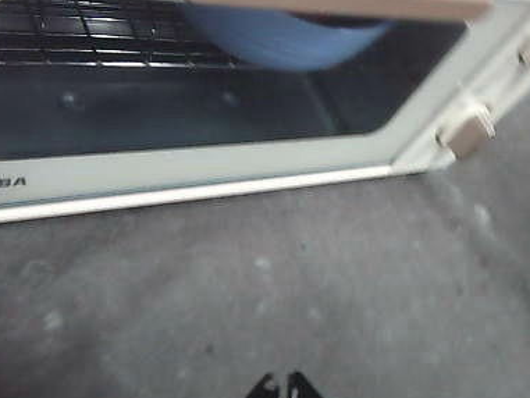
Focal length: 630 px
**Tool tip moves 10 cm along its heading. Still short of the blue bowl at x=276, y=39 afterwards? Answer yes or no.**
Yes.

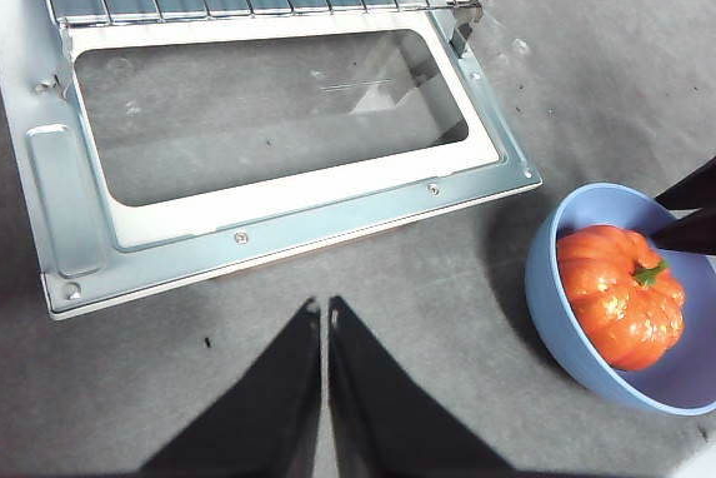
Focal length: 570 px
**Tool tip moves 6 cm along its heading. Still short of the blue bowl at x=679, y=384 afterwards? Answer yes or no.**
Yes.

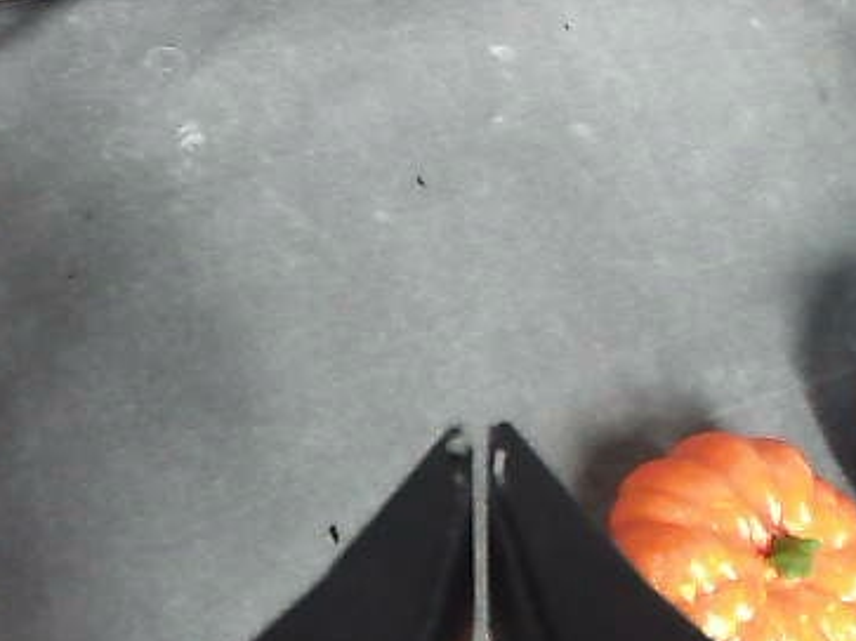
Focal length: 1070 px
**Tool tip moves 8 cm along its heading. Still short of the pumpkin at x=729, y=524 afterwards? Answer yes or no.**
Yes.

